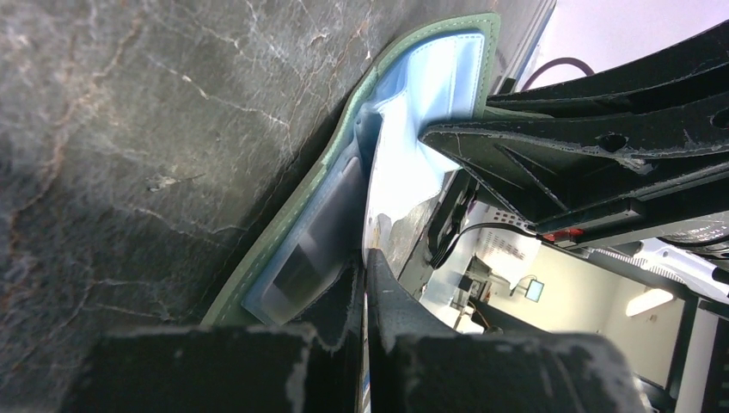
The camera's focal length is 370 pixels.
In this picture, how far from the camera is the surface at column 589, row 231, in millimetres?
182

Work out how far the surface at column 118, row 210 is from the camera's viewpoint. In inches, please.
2.6

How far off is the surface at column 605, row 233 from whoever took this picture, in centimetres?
17.5

